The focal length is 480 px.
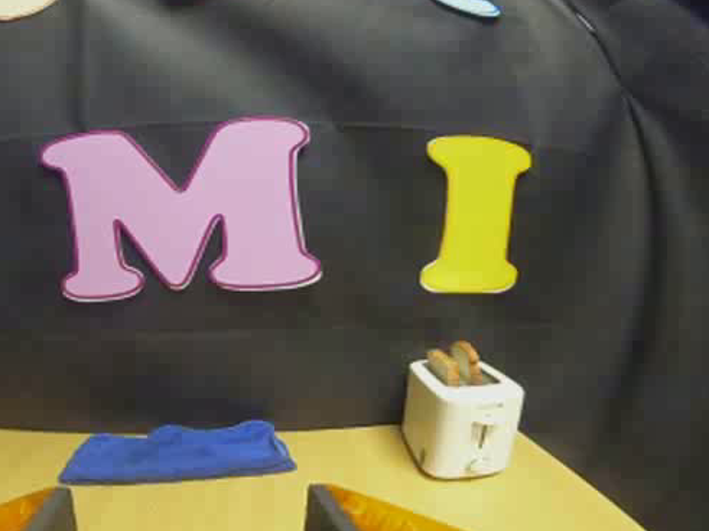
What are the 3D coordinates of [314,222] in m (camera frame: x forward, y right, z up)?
(0.610, -0.051, 0.064)

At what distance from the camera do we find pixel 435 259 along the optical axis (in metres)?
0.64

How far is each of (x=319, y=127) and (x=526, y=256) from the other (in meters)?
0.35

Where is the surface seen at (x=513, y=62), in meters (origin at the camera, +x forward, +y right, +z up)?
(0.576, 0.254, 0.323)

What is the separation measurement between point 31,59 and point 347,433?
0.79 meters

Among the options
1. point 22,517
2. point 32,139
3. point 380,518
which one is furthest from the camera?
point 32,139

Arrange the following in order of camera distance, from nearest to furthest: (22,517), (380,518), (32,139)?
(22,517) < (380,518) < (32,139)

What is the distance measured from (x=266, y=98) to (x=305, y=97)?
50mm

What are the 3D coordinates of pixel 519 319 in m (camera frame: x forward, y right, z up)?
(0.673, 0.257, -0.081)

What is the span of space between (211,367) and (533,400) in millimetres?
537

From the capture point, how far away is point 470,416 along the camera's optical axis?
496 millimetres

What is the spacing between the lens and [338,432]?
2.156 ft

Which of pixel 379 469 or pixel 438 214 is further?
pixel 438 214

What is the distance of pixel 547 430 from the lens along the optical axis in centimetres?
74.6

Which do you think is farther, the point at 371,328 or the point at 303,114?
the point at 371,328

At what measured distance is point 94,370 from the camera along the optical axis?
582mm

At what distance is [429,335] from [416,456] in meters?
0.20

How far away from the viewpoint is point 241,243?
596 millimetres

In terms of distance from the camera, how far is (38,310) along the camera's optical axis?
547 mm

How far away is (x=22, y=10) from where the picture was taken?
0.47 meters

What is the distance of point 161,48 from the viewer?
0.53m

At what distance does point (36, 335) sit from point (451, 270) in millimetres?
616
